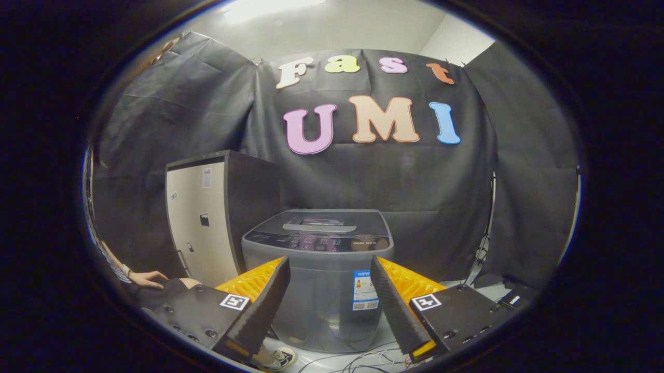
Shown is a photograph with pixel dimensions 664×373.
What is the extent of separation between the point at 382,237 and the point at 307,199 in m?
0.538

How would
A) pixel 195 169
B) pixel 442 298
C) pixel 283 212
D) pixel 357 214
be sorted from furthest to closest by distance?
pixel 283 212
pixel 357 214
pixel 195 169
pixel 442 298

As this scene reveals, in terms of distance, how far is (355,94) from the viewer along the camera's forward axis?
0.741m

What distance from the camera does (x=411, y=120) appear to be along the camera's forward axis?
0.703 m

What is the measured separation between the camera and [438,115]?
684 millimetres

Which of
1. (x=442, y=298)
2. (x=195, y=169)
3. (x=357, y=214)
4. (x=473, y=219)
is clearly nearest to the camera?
(x=442, y=298)

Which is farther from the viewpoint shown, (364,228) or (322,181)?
(322,181)

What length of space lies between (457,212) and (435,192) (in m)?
0.183

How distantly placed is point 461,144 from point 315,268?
915 millimetres

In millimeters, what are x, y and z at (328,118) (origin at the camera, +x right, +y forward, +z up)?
(-35, 766, 422)

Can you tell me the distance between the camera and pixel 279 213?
2.050ft

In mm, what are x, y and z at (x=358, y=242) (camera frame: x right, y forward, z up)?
(50, 353, -122)

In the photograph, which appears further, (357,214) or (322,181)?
(322,181)

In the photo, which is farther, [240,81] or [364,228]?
[240,81]

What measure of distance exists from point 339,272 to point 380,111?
777 mm

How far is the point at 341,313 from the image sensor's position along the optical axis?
12.31 inches

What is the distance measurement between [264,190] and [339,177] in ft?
1.251

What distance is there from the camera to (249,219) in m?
0.432

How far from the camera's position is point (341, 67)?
29.92 inches

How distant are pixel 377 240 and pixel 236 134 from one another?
944 mm

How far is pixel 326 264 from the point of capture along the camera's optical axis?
30.8 cm

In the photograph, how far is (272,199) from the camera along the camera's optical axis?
0.576 meters

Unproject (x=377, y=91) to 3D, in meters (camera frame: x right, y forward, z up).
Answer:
(0.220, 0.720, 0.609)
